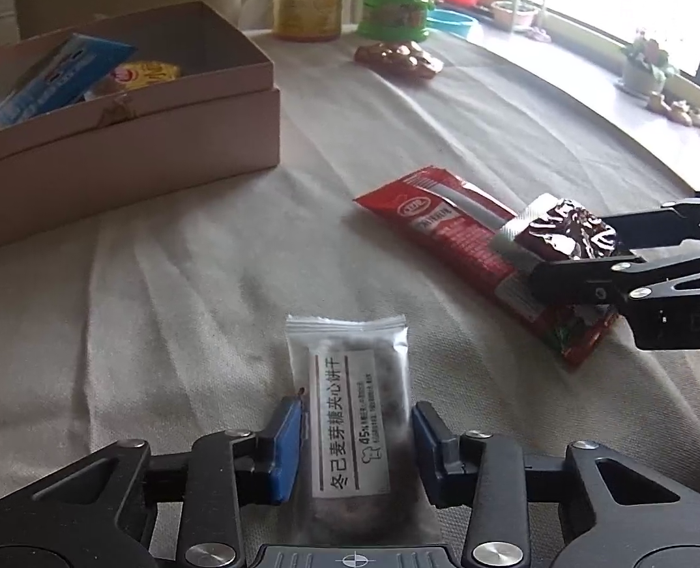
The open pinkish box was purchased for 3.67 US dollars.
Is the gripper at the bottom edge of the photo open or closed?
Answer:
Open, around a packet.
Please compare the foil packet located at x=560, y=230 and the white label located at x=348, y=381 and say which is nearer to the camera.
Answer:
The white label sits closer.
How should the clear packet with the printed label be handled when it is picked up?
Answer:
It should be gripped gently by its sides so that the contents are not crushed.
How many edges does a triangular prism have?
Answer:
A triangular prism has nine edges.
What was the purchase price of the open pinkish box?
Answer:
3.67 US dollars.
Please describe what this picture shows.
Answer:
The picture shows a robotic gripper positioned around a clear labelled packet on a pale cloth, with a red packet and a second gripper to the right, an open pinkish box holding packets to the left, and plants near a window in the background.
